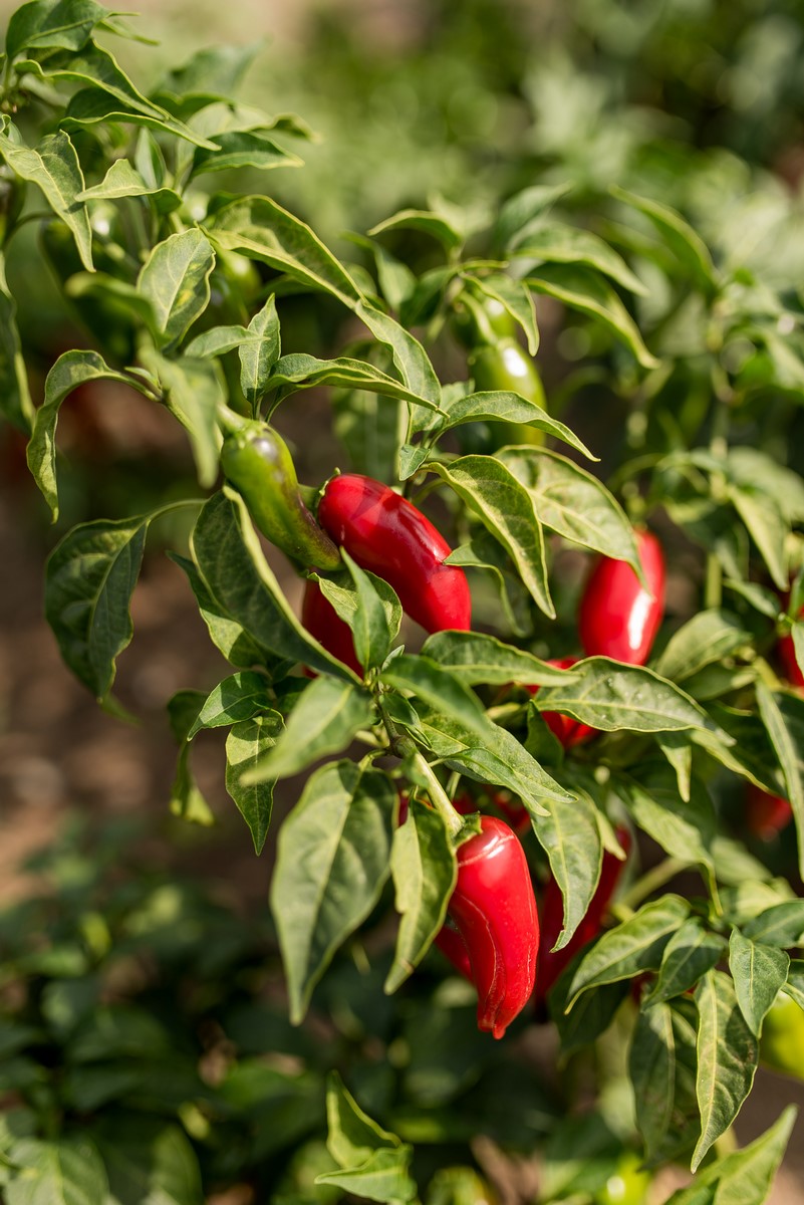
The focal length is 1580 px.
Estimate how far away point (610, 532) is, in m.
0.65
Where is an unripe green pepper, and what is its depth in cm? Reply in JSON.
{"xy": [274, 494], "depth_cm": 58.1}
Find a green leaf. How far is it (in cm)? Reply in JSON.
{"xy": [328, 870], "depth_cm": 51.7}
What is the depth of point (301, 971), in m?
0.50
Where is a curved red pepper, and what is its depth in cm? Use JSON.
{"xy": [497, 922], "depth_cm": 59.9}
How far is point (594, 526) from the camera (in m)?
0.65
